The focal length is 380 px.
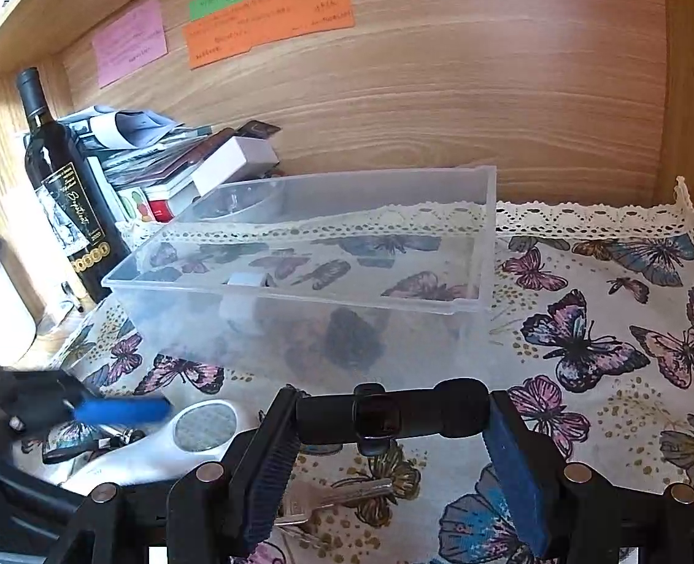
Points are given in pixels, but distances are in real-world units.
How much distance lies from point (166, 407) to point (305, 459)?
0.09 meters

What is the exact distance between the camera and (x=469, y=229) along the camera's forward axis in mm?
319

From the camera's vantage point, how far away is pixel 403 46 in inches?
12.54

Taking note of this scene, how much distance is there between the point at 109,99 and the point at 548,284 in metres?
0.60

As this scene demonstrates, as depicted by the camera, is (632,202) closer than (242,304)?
No

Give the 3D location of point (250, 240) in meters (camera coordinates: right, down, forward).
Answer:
(-0.098, -0.042, 0.375)

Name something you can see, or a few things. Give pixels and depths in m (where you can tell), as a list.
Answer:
- butterfly tablecloth [634, 422]: 0.140 m
- silver key [334, 502]: 0.156 m
- dark wine bottle [63, 188]
- clear plastic bin [462, 243]

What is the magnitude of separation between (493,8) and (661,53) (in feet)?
0.57

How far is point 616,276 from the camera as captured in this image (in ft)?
0.77

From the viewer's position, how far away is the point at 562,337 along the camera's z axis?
0.20 meters

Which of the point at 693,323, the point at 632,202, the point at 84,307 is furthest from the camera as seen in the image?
the point at 84,307

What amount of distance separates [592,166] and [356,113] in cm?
25.6

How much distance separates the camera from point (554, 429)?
0.514 feet

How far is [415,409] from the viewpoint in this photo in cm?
10.5

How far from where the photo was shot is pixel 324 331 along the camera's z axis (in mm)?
180

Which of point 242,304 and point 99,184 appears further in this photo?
point 99,184

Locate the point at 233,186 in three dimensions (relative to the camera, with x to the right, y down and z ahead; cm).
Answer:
(-10.8, -9.0, 34.1)

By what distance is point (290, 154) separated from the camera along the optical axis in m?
0.42
